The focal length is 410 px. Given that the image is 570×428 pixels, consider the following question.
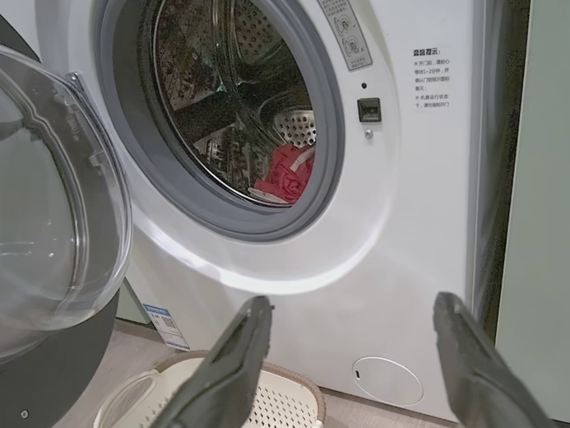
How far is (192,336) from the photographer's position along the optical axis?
78.1 cm

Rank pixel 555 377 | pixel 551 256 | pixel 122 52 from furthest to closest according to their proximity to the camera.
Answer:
pixel 122 52, pixel 555 377, pixel 551 256

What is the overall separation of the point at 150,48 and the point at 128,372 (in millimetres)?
654

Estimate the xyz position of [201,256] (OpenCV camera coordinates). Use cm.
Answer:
(-12.6, 6.7, 64.1)

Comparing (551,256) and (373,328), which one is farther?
(373,328)

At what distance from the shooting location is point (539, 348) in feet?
1.36

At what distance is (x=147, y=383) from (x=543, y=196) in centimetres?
58.3

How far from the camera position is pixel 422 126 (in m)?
0.35

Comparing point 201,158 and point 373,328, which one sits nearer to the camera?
point 373,328

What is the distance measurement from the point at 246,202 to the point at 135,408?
0.34 meters

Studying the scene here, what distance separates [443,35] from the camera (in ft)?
1.00

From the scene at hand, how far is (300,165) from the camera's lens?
626mm

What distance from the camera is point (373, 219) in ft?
1.47

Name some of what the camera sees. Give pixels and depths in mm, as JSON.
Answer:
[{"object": "warning sticker", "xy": [340, 20], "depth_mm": 356}, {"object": "grey gasket", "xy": [329, 134], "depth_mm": 421}, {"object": "blue label", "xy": [164, 325], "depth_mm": 814}, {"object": "clothes", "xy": [285, 174], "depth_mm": 658}]

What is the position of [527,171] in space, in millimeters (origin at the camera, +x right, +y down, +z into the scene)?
(213, -38, 329)

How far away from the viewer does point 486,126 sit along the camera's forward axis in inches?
13.29

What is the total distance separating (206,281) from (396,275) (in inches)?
12.44

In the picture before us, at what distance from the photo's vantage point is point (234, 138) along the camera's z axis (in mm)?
785
